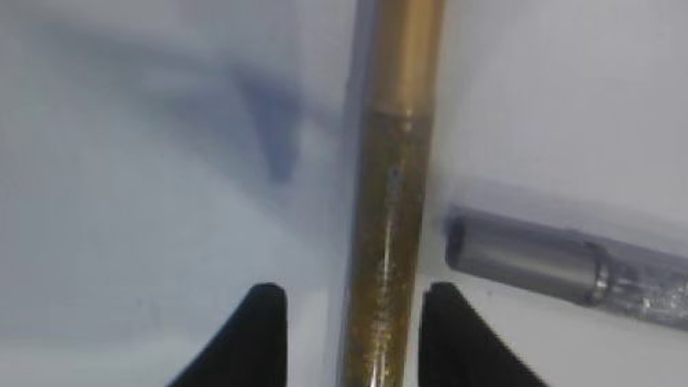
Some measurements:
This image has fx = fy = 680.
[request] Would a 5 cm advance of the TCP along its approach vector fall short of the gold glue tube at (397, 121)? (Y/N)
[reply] N.
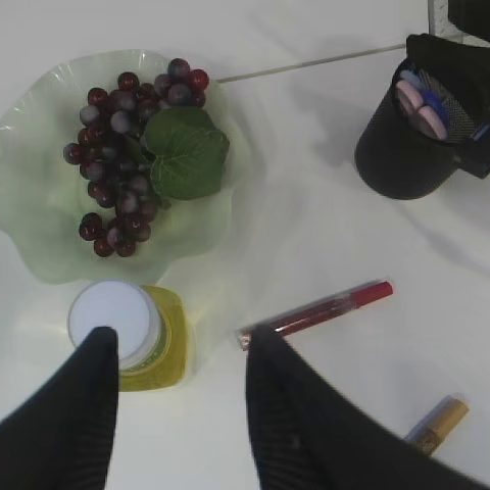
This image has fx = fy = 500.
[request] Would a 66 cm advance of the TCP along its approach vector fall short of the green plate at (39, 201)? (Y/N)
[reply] N.
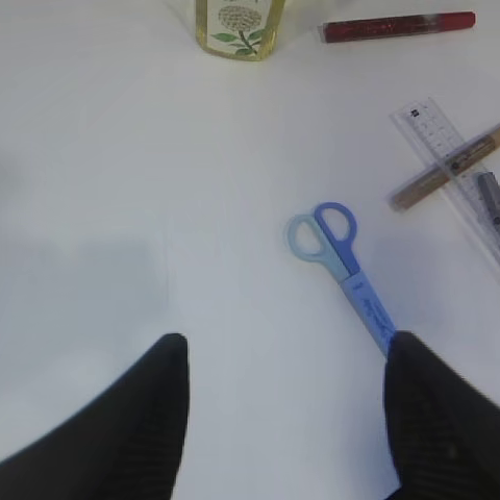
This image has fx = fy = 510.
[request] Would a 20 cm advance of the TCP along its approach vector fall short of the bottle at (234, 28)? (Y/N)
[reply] Y.
